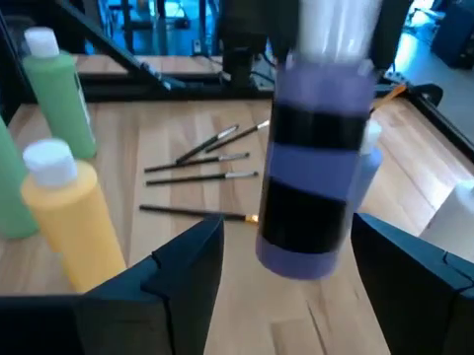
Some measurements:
### If you rotated the image a half turn, which side of the white cap @ (47, 158) would the purple paint bottle @ (324, 87) be on, left or right?
left

### Assuming identical actual sizes, which would cover fewer pixels: the purple paint bottle @ (324, 87) or the white cap @ (47, 158)?
the white cap

### To reach the purple paint bottle @ (324, 87) starting at the white cap @ (47, 158), which would be the wrong way to move in the image, left or right?
left

### Does the purple paint bottle @ (324, 87) miss out on being the less distant of it and the white cap @ (47, 158) from the lens?
no

